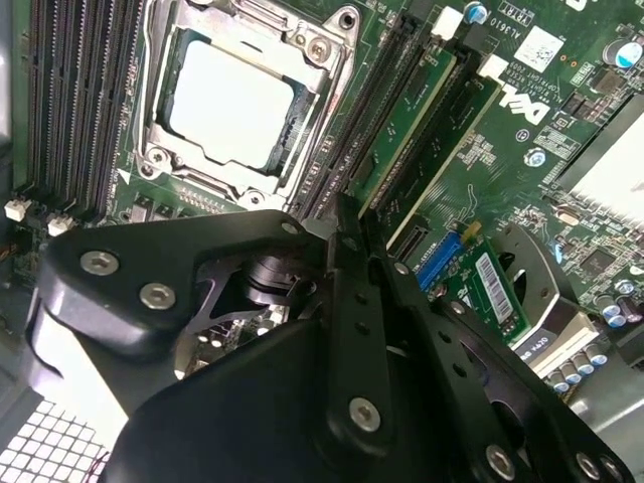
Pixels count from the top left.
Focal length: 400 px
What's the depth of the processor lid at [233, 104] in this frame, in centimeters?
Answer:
15.6 cm
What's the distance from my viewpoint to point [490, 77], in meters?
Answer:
0.129 m
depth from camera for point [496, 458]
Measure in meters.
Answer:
0.066 m
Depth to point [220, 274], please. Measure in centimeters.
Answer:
10.0 cm
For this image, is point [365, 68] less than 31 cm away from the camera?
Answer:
yes
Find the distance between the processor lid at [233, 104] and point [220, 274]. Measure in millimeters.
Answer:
84 mm
